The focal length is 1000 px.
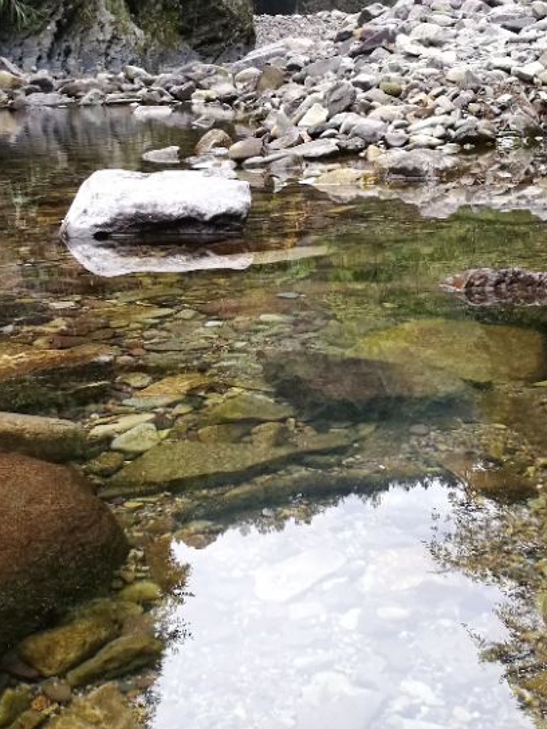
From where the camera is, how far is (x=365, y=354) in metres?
2.61

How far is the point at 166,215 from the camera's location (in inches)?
168

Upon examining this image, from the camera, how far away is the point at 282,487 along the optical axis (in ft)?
6.23

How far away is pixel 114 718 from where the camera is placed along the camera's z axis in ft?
4.21

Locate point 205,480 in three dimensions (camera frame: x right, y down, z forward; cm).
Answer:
(-13, 23, 195)

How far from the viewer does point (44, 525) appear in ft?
5.14

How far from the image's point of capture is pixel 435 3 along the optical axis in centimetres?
1046

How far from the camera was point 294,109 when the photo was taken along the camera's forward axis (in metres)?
7.90

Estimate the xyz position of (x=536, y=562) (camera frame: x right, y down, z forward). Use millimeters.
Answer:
(420, 317, 1600)

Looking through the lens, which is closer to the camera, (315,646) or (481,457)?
(315,646)

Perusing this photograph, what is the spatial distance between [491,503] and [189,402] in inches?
32.2

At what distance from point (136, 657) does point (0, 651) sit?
19 centimetres

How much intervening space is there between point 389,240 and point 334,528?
8.13ft

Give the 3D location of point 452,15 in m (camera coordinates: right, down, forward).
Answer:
(1.68, -3.29, 9.55)

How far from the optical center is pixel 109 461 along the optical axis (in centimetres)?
204

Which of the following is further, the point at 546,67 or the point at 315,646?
the point at 546,67

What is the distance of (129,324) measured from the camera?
2.98 meters

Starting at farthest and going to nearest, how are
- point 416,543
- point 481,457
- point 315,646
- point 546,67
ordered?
point 546,67 → point 481,457 → point 416,543 → point 315,646

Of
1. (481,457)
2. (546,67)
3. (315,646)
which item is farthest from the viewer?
(546,67)

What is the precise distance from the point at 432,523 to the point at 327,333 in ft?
3.80

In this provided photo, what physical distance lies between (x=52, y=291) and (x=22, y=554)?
6.59ft

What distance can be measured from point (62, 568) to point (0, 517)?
0.13 metres

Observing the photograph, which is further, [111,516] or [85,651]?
[111,516]
